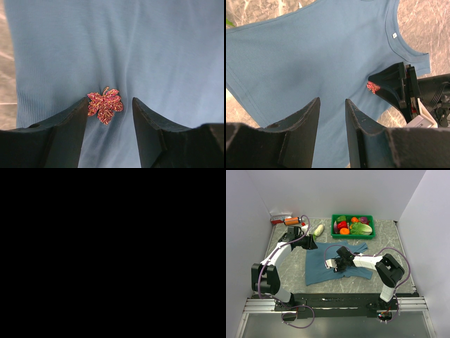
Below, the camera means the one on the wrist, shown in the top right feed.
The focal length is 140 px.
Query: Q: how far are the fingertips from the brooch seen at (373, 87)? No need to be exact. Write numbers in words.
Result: Twenty-two centimetres.
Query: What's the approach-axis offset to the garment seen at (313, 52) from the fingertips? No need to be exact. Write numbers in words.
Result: Fifteen centimetres.
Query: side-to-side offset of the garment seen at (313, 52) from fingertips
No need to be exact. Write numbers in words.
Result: Five centimetres left.
